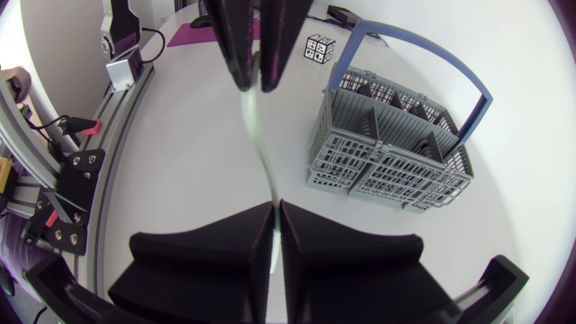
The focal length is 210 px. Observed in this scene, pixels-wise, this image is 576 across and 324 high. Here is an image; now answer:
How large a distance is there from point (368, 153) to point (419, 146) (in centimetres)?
12.0

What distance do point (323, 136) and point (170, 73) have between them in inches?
15.98

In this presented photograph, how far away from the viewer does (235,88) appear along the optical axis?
1.297 feet

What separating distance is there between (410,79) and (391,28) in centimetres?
56.4

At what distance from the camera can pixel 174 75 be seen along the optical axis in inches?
16.21

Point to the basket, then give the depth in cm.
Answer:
[387, 154], 19.1 cm

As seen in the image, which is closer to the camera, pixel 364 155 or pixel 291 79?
pixel 364 155

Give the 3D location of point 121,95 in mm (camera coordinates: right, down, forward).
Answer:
(-307, -108, 297)

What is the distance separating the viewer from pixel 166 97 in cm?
36.1

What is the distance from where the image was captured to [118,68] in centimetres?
28.4

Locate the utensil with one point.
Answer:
(262, 154)

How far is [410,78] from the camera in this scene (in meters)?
0.580

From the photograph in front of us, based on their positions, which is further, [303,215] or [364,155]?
[364,155]

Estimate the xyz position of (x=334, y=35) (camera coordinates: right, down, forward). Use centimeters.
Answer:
(21.5, -46.0, 69.7)

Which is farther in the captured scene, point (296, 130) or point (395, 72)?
point (395, 72)

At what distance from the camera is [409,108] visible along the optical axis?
288mm

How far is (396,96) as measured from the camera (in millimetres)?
268

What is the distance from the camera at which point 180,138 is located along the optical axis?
304 millimetres

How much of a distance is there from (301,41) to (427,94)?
1.493 ft
